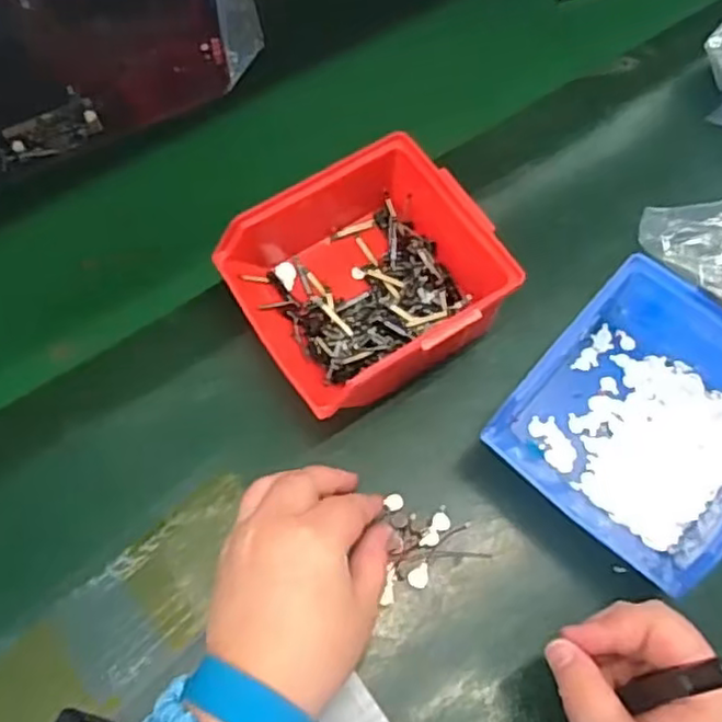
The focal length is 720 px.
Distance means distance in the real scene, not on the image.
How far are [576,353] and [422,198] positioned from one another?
131mm

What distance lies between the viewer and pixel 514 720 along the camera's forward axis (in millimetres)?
357

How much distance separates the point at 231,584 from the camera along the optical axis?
318 mm

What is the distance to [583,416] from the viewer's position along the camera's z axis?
422mm

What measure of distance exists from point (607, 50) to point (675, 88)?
0.187ft

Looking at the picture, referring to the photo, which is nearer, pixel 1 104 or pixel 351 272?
pixel 1 104

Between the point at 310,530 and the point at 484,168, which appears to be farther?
the point at 484,168

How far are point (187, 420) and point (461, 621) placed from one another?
0.620 ft

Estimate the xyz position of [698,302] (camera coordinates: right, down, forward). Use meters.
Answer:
(0.182, -0.032, 0.389)

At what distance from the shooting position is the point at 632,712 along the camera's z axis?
0.988 feet

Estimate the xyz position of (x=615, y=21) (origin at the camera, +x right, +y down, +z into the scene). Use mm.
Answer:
(195, -262, 546)

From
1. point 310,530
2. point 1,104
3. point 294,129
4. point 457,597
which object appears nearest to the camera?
point 1,104

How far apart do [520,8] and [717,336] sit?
1.105ft

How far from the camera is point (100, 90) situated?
0.29 m

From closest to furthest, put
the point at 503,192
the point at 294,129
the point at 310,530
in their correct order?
the point at 310,530, the point at 503,192, the point at 294,129

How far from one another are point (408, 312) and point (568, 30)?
0.957 ft

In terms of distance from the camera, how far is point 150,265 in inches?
19.98

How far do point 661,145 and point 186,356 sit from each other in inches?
14.35

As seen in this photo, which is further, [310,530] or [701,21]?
[701,21]

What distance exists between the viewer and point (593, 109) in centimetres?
52.4

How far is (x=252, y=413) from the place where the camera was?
1.385 feet

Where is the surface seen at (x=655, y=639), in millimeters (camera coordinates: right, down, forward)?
(121, 114, 302)

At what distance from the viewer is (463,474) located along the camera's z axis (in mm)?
415
